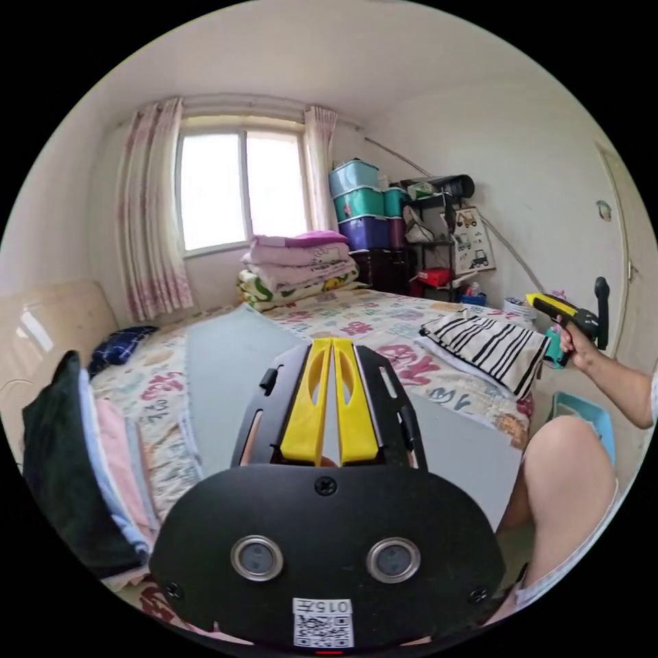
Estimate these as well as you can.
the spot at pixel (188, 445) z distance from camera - 0.36 metres.
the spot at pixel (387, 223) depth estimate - 1.98 metres.
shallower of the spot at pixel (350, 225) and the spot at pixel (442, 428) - The spot at pixel (442, 428).
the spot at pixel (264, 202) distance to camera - 1.96 metres.
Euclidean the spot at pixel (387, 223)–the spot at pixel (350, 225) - 0.44 metres.
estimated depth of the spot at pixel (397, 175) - 2.07 metres.
